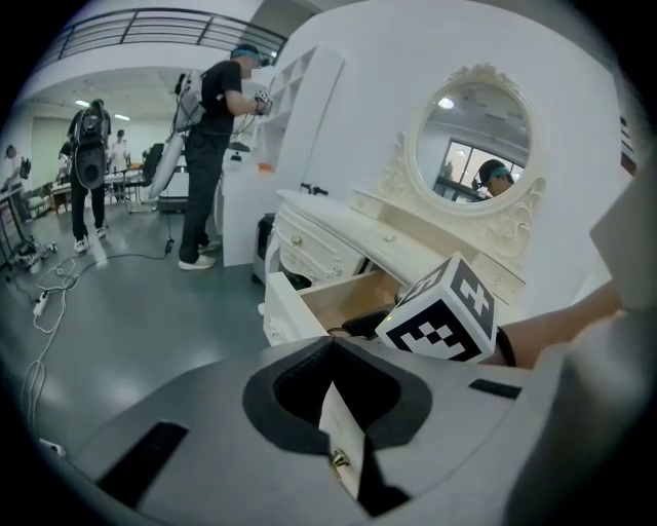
Relative to the camera, the spot at <470, 255> sits at a depth of 39.3 centimeters.
The distance between the lens and the spot at <318, 344> is 9.2 centimeters.
Looking through the camera, the spot at <374, 202> is about 60.1 centimeters away.
The spot at <435, 258> appears at a camera distance of 39.5 centimeters.
